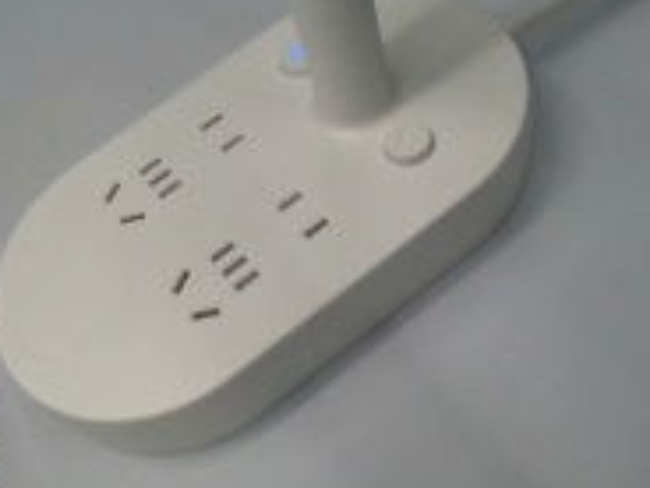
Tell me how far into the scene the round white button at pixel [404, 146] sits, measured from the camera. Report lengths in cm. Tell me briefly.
About 22 centimetres from the camera.

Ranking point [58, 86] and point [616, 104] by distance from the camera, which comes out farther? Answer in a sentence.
I'd go with point [58, 86].

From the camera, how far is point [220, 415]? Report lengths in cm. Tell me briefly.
About 21 centimetres.

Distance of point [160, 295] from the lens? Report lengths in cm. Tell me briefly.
About 21 centimetres from the camera.

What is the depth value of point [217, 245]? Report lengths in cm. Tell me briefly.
Estimated at 22 centimetres.

